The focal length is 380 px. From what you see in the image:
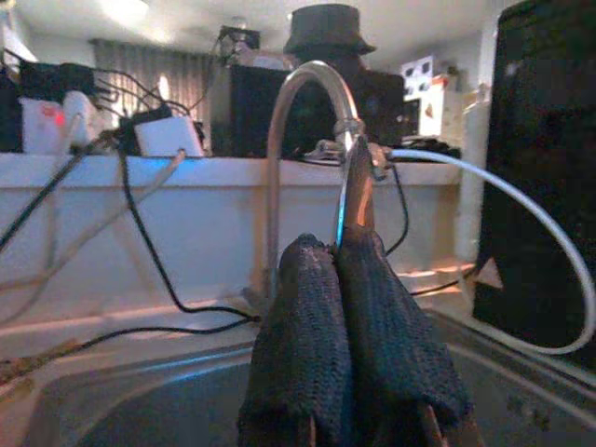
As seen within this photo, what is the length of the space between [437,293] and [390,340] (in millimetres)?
618

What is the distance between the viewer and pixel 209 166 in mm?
446

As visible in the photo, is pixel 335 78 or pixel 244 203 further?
pixel 244 203

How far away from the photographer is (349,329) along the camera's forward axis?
0.222ft

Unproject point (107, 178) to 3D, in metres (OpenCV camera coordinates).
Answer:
(-0.209, -0.053, 0.403)

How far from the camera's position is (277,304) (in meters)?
0.073

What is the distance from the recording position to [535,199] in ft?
1.436

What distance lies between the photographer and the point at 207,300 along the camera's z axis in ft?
1.611

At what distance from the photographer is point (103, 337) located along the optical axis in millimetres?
436

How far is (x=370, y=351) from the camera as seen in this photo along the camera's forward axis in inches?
2.42

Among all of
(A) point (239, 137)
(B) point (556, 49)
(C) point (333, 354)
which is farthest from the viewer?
(A) point (239, 137)

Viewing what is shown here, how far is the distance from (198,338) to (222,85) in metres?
0.366

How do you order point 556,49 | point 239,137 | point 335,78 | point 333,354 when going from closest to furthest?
point 333,354 < point 335,78 < point 556,49 < point 239,137

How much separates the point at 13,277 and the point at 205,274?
0.658 ft

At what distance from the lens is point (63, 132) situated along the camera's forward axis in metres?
0.395

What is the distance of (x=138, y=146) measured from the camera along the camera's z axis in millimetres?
416

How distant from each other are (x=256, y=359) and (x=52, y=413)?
373 millimetres

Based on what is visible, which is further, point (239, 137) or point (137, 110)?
point (239, 137)

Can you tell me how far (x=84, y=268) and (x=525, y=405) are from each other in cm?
51.4

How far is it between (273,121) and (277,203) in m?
0.098

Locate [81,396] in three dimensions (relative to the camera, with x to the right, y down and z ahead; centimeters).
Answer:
(-21.0, 16.2, 35.8)

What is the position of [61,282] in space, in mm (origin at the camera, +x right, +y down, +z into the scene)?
(-265, 61, 413)

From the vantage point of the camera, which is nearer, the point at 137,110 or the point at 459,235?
the point at 137,110
